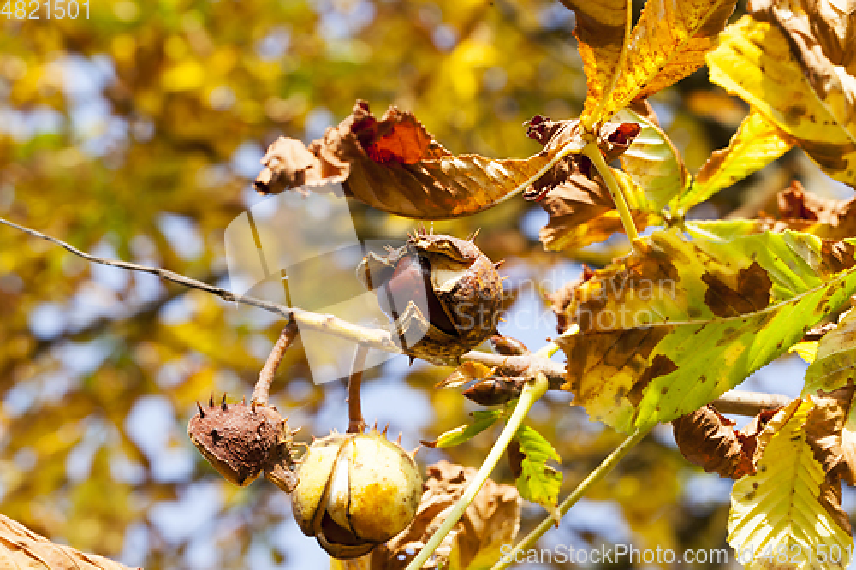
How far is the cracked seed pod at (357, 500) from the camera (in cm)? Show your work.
Opposite edges: (290, 495), (421, 494)
True size ≈ 4.4 cm
Apparent size = √((421 - 290)² + (495 - 494)²) = 131 px
Focal length ≈ 2900 px
Depth = focal length × true size / apparent size = 2900 × 4.4 / 131 = 97.4 cm
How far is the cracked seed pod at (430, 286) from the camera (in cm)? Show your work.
Opposite edges: (359, 277), (501, 278)
True size ≈ 4.7 cm
Apparent size = √((501 - 359)² + (278 - 277)²) = 142 px
Depth = focal length × true size / apparent size = 2900 × 4.7 / 142 = 96.0 cm
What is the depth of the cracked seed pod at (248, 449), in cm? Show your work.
Opposite edges: (187, 433), (293, 433)
True size ≈ 3.5 cm
Apparent size = 293 - 187 = 106 px
Depth = focal length × true size / apparent size = 2900 × 3.5 / 106 = 95.8 cm
